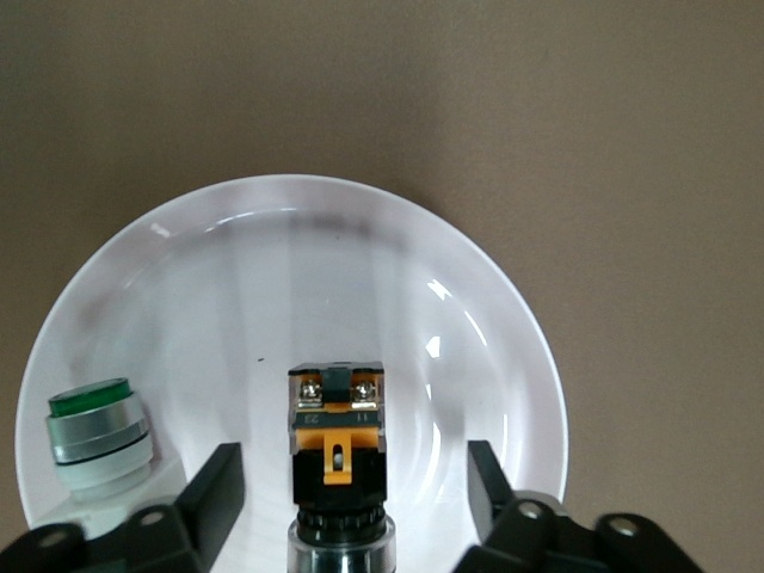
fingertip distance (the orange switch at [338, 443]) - 1.3 inches
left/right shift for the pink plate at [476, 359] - Right 1.7 inches
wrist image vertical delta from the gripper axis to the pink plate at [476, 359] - Up 1.4 inches
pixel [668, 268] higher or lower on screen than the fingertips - Higher
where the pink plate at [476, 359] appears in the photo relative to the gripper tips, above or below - Above
